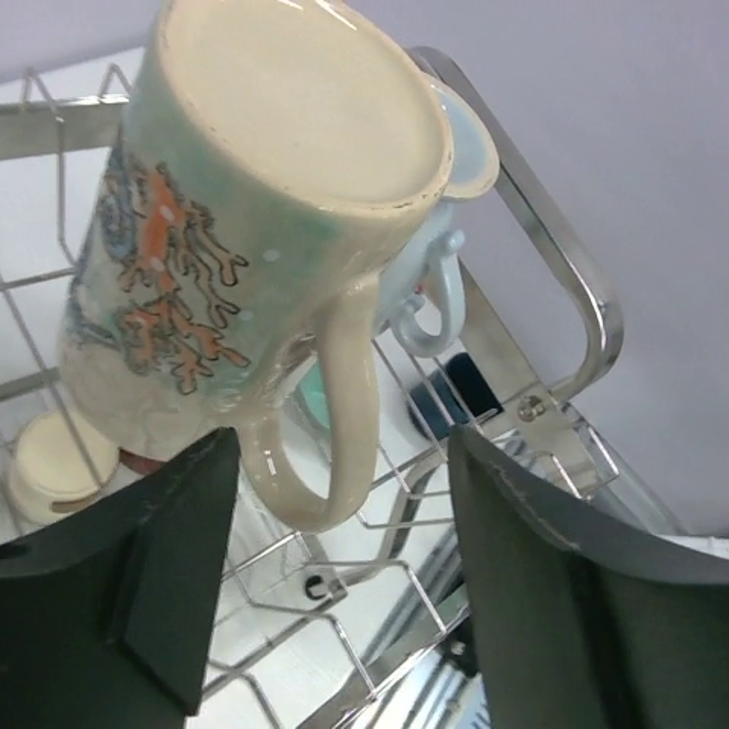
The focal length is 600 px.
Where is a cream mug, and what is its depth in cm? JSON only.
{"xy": [280, 155], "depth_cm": 11.9}
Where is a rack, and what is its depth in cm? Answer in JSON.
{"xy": [296, 593], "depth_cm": 56.4}
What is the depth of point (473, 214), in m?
0.772
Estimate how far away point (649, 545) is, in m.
0.075
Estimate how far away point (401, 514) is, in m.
0.417
